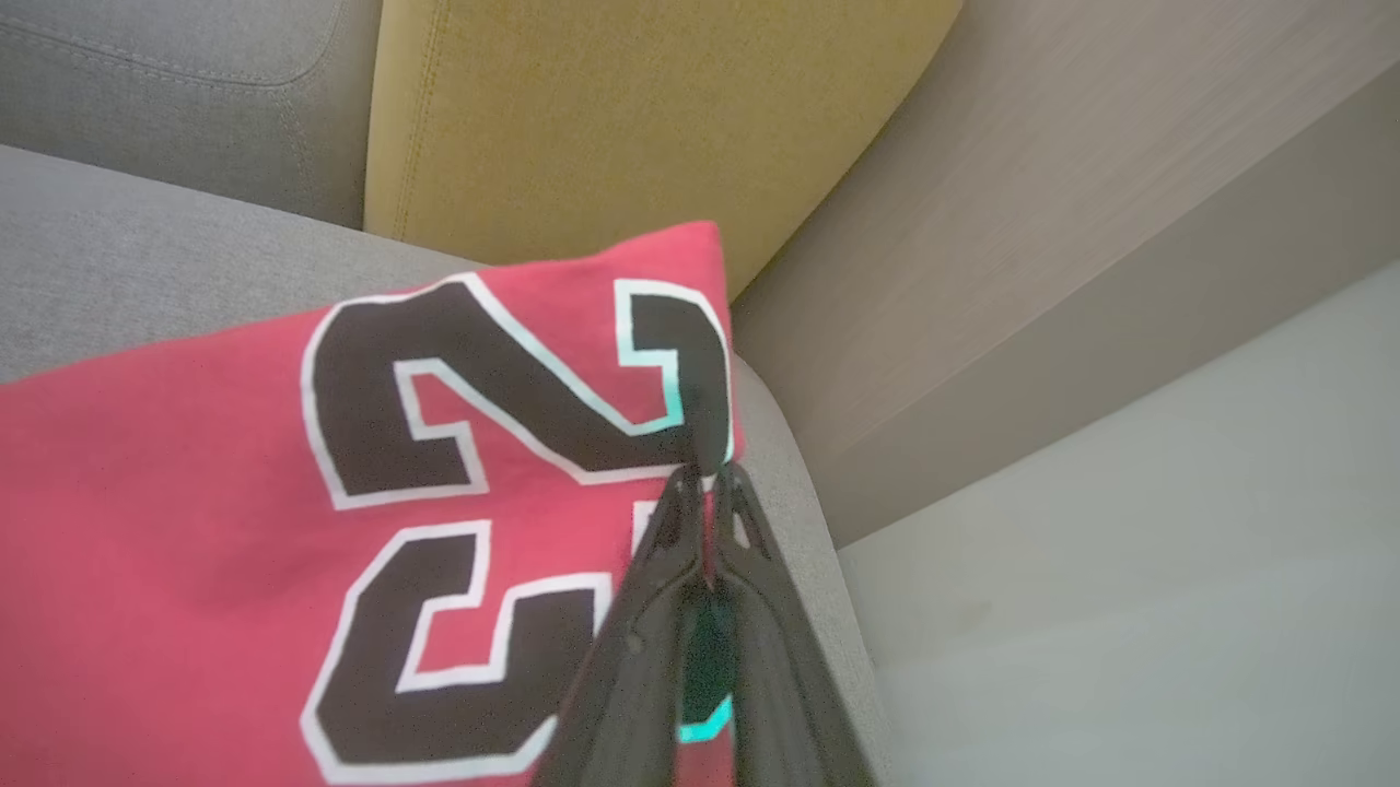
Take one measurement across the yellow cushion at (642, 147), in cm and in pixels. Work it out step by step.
Actual size: about 34.9 cm
Endpoints: (370, 147), (864, 147)
Apparent size = 864 - 370 = 494 px
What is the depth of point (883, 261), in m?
0.408
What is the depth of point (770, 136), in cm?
35.0
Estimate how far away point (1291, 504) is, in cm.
26.9
